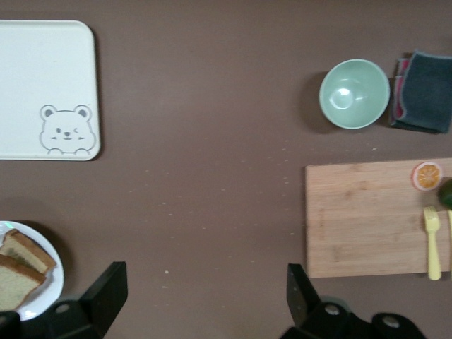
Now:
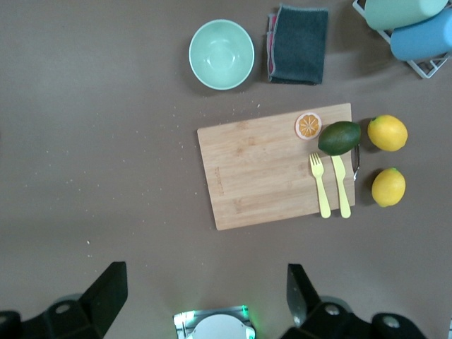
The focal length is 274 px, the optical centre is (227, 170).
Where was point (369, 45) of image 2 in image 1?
out of view
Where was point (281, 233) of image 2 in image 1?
[377, 290]
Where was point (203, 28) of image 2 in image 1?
[339, 65]
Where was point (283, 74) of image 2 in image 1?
[411, 120]
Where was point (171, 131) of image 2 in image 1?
[278, 164]
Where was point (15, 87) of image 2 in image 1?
[131, 104]
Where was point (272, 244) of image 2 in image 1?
[365, 301]
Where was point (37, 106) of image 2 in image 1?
[147, 125]
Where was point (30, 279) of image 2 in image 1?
hidden
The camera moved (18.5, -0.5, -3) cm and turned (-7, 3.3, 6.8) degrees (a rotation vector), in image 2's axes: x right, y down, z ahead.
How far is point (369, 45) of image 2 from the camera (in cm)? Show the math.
In image 1: out of view, so can't triangulate
Depth by eye: about 55.7 cm
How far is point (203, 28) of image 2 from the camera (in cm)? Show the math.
In image 1: (339, 65)
Lens distortion: small
Without the rotation = (339, 65) rotated by (7, -3.3, -6.8) degrees = (311, 15)
Shift in x = 311 - 203 = 108 px
Pixels from centre = 311 - 227 = 84 px
Depth = (focal length * move right - pixels from centre * move ahead) / shift = (274 * 18.5 - 84 * (-3)) / 108 = (5069 - (-252)) / 108 = 5321 / 108 = 49.3 cm
